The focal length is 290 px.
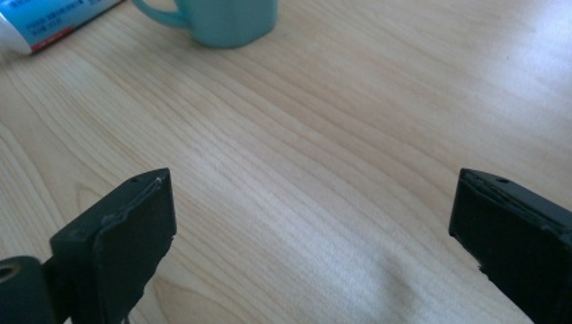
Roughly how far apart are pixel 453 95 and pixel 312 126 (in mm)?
91

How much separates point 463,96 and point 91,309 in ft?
0.667

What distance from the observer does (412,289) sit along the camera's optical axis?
4.79 inches

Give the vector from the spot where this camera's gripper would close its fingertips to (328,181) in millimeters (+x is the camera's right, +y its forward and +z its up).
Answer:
(13, 39, -4)

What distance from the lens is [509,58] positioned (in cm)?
19.6

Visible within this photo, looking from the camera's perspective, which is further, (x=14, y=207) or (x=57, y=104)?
(x=57, y=104)

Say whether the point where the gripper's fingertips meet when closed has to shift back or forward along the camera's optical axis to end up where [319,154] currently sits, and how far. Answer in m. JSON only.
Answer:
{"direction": "forward", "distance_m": 0.048}

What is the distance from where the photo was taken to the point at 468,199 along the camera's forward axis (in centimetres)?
7.8

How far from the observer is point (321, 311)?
4.68 inches

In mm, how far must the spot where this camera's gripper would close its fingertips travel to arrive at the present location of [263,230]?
42

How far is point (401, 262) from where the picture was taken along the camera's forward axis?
0.128 metres

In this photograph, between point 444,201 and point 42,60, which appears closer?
point 444,201

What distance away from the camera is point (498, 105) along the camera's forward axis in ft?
0.569

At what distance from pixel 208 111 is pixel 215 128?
1.6 centimetres

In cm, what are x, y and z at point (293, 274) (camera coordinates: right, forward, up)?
(0.3, 12.7, -4.9)

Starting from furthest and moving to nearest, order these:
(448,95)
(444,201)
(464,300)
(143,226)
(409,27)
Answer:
(409,27) > (448,95) > (444,201) > (464,300) > (143,226)

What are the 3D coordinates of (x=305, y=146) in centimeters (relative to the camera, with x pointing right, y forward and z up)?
(1.1, 16.4, 0.8)

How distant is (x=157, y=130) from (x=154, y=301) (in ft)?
0.317

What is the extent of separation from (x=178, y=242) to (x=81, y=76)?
0.154 m

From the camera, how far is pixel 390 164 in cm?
15.5

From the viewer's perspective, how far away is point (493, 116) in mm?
169

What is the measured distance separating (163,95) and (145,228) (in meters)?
0.143

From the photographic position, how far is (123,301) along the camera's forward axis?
0.206 feet

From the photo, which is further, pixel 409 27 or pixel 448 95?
pixel 409 27

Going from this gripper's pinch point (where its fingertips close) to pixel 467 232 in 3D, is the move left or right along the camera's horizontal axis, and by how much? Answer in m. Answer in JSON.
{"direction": "right", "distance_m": 0.041}

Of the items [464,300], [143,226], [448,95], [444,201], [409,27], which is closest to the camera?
[143,226]

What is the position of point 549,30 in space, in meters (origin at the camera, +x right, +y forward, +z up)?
(0.190, 0.210, 0.094)
